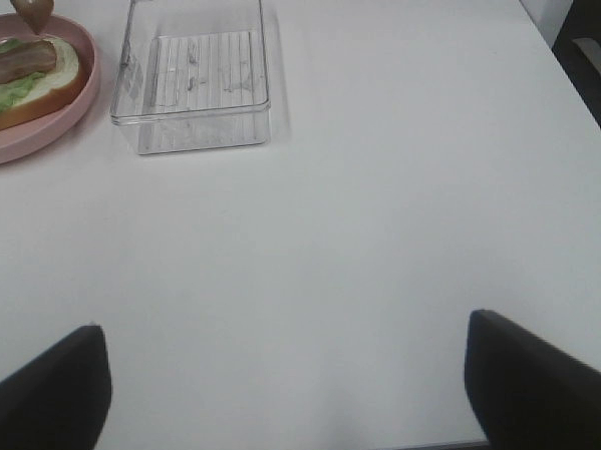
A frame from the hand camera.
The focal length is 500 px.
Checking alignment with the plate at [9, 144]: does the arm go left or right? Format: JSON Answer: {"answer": "left"}
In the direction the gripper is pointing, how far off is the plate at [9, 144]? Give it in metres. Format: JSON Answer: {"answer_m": 0.328}
